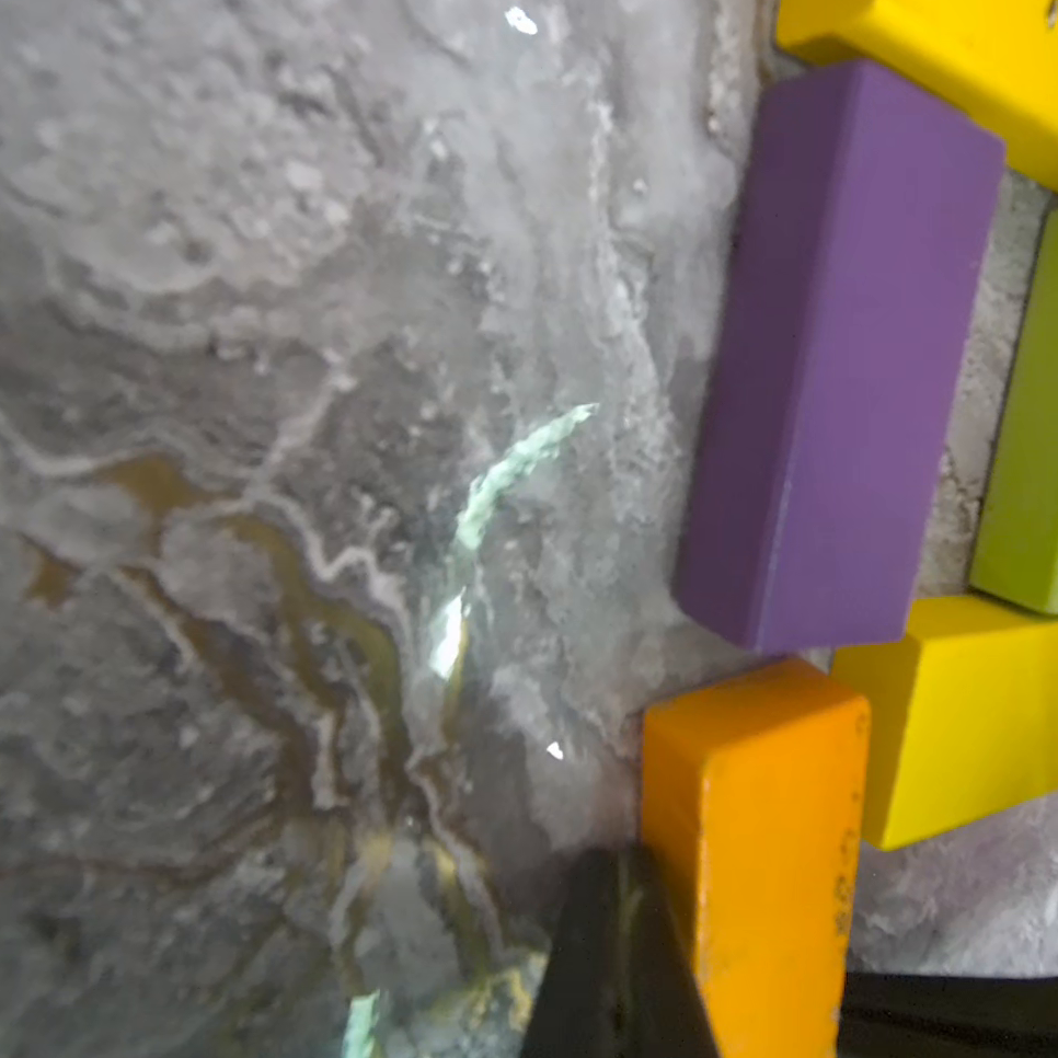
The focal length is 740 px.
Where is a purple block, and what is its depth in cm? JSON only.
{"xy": [838, 351], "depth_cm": 8.1}
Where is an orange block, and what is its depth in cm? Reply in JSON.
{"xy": [758, 863], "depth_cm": 9.1}
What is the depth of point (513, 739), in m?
0.087
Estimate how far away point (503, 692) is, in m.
0.084
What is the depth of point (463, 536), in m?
0.078
